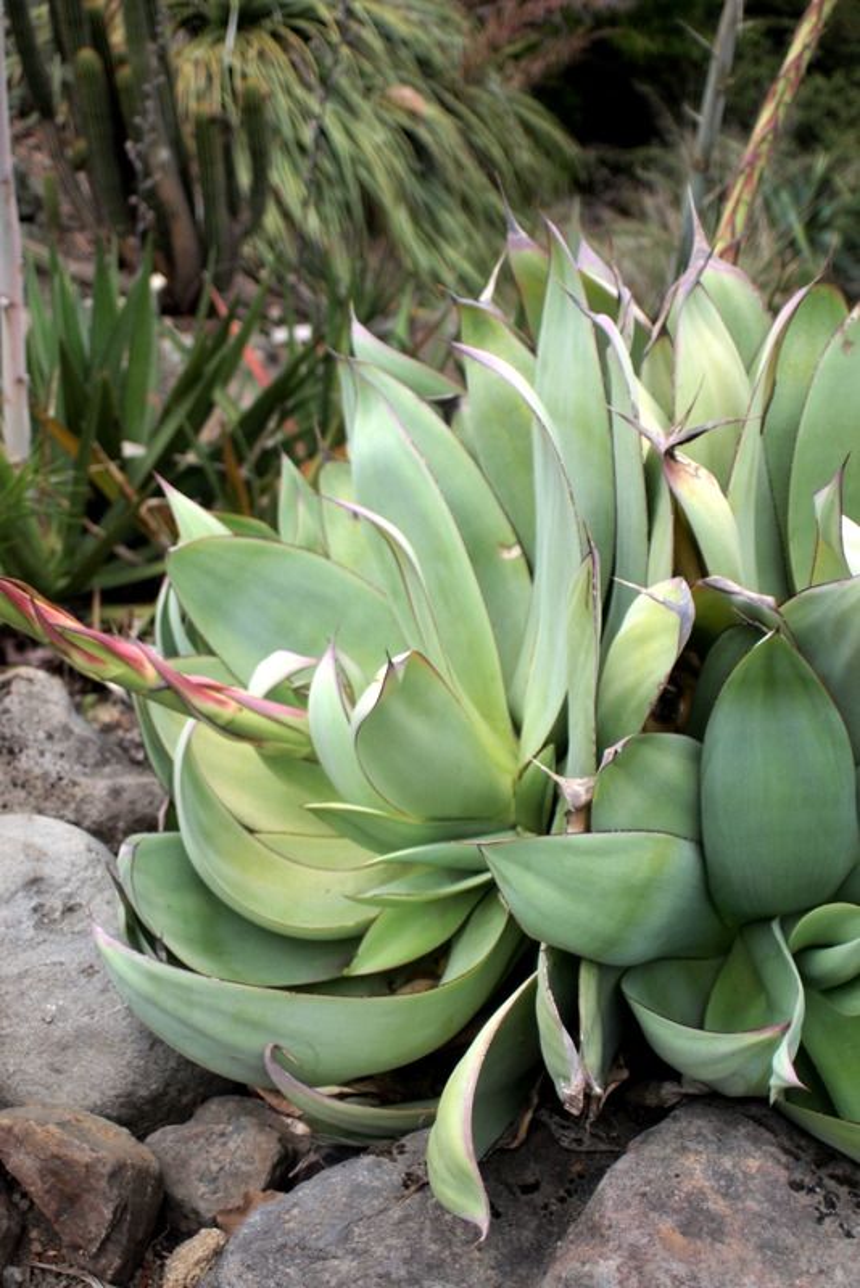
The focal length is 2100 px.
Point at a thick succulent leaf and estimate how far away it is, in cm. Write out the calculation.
Pixel: (311, 1016)
Edges: (140, 1019), (485, 1000)
Span in the image = √((485 − 140)² + (1019 − 1000)²) = 346 px
Actual span ≈ 27.9 cm
Distance from the camera = focal length × actual span ÷ span in the image = 2100 × 27.9 ÷ 346 = 169.3 cm
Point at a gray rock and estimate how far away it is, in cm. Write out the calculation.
Pixel: (221, 1160)
Edges: (166, 1195), (284, 1119)
Span in the image = √((284 − 166)² + (1195 − 1119)²) = 140 px
Actual span ≈ 12.0 cm
Distance from the camera = focal length × actual span ÷ span in the image = 2100 × 12.0 ÷ 140 = 180.0 cm
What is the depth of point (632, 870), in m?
1.588
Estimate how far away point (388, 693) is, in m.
1.665
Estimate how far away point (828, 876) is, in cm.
162.4
